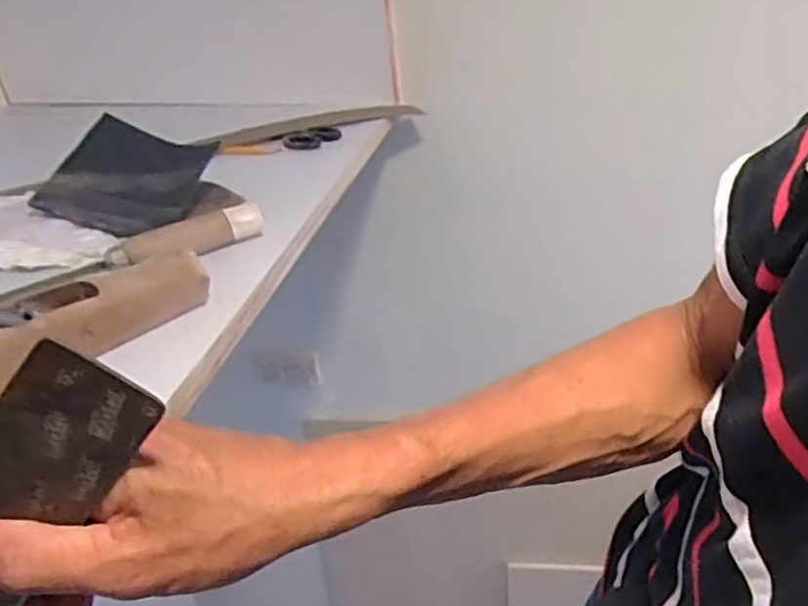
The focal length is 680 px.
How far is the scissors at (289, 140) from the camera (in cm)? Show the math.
Opposite edges: (221, 152), (341, 135)
Actual size across the view ≈ 13.7 cm
Size in pixels = sqrt((341 - 221)^2 + (152 - 135)^2) = 121 px
Depth = focal length * actual size / size in pixels = 680 * 13.7 / 121 = 77.0 cm
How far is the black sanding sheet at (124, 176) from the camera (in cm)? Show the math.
Opposite edges: (63, 159), (197, 200)
Actual size across the view ≈ 12.3 cm
Size in pixels = sqrt((197 - 63)^2 + (200 - 159)^2) = 140 px
Depth = focal length * actual size / size in pixels = 680 * 12.3 / 140 = 59.7 cm
